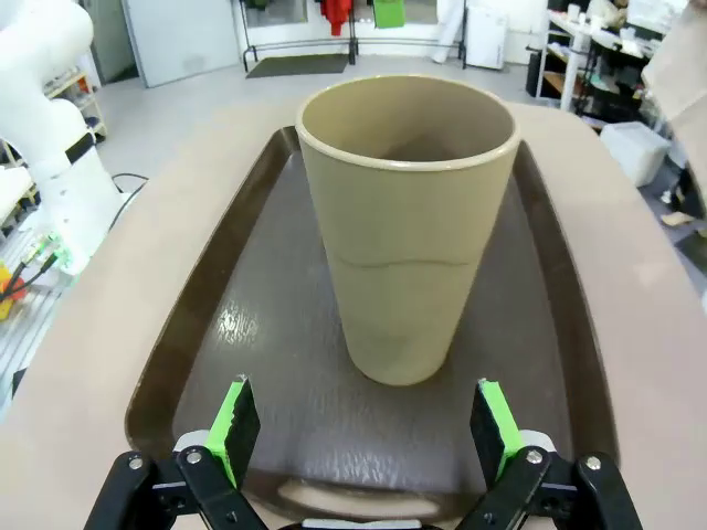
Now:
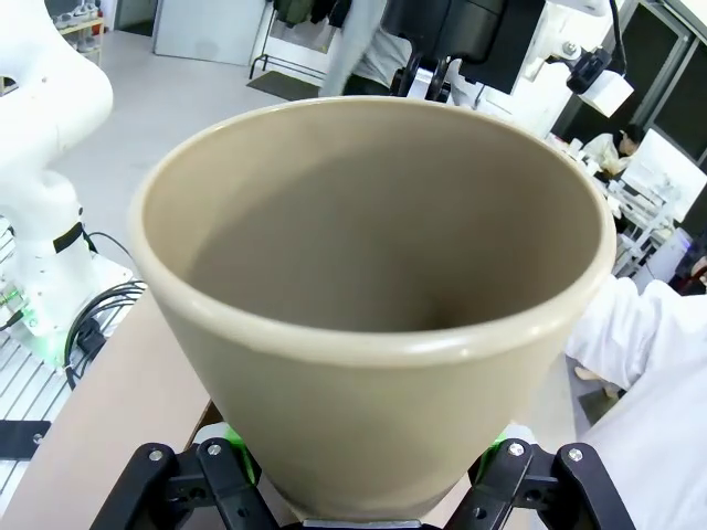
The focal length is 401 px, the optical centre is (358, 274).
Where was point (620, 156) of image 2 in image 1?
[618, 8]
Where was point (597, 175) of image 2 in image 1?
[604, 29]
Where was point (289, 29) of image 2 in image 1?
[263, 12]
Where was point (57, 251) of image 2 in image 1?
[72, 162]
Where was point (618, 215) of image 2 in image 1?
[640, 56]
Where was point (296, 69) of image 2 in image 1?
[284, 46]
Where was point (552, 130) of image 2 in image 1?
[549, 7]
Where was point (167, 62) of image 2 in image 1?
[162, 90]
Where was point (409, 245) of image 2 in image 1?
out of view
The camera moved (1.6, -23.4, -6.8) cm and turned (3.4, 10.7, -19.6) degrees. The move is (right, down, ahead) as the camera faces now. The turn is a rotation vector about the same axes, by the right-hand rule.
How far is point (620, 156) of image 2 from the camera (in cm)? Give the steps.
Same point in image 1: (618, 8)
Lens distortion: too large to triangulate
Depth by eye: about 268.4 cm
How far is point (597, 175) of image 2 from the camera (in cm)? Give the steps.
Same point in image 1: (604, 29)
Lens distortion: too large to triangulate
Depth by eye: about 254.4 cm
